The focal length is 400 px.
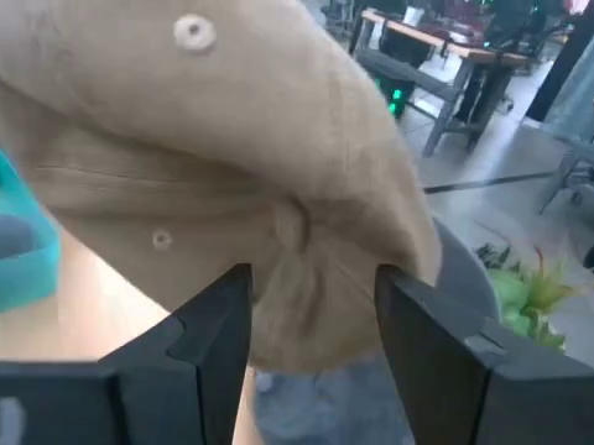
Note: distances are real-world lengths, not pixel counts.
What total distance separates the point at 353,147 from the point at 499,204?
3113mm

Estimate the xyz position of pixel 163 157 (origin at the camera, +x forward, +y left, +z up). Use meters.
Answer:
(0.097, 0.033, 0.016)

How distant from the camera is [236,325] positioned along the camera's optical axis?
3.26 inches

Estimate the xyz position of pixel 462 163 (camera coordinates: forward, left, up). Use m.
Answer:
(3.317, -1.334, 0.478)

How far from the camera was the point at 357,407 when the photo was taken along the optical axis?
0.286m

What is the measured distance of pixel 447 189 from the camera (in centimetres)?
287.6

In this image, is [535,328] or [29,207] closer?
[535,328]

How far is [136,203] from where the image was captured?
0.340ft

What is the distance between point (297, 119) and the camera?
0.269ft

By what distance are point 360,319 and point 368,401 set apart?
198 millimetres

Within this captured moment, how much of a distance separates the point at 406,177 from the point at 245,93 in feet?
0.145

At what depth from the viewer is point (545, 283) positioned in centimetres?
33.3

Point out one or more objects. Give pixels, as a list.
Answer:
- rounded crown (214,161)

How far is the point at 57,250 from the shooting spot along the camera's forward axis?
383 millimetres

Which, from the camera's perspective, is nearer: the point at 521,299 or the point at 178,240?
the point at 178,240

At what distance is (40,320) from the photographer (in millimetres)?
375

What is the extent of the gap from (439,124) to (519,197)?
807 millimetres

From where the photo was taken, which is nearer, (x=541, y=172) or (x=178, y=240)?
(x=178, y=240)
